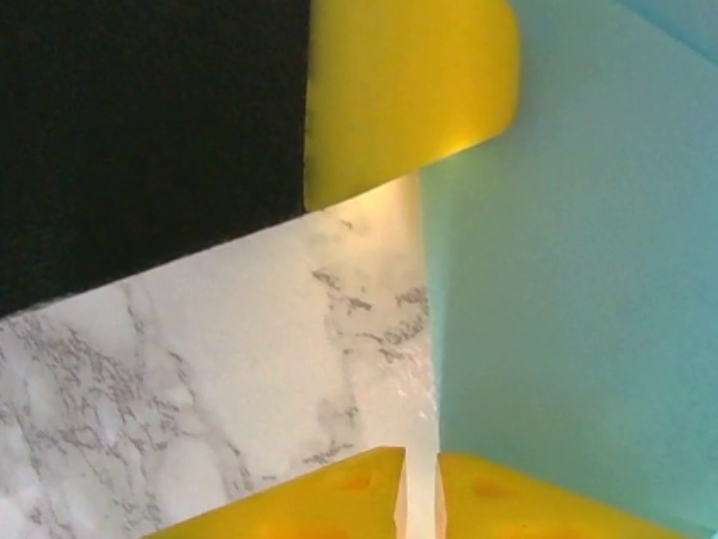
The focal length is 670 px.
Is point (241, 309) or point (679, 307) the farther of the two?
point (241, 309)

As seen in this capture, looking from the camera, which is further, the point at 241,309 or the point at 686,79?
the point at 241,309

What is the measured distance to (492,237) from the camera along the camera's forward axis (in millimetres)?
92

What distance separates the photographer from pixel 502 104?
8.3cm

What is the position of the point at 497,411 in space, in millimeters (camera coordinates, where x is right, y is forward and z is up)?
(19, 94, -20)

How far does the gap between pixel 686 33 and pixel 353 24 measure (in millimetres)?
43

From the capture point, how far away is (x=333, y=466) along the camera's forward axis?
8.6 cm

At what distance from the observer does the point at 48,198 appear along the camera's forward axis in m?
0.054

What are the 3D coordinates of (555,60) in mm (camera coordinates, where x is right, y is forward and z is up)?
(25, 84, 27)

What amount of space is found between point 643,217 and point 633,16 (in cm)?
2.5

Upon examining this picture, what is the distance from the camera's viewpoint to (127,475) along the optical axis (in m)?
0.148

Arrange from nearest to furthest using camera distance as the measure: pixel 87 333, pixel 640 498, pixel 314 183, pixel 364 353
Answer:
pixel 314 183 < pixel 640 498 < pixel 364 353 < pixel 87 333

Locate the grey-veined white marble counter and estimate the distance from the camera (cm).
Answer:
(130, 374), 14.6 cm

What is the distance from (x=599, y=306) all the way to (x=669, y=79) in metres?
0.029

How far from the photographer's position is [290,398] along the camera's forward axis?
11.9cm

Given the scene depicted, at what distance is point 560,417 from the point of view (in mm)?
88

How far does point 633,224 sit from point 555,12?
0.029m

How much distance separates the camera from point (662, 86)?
0.250 ft
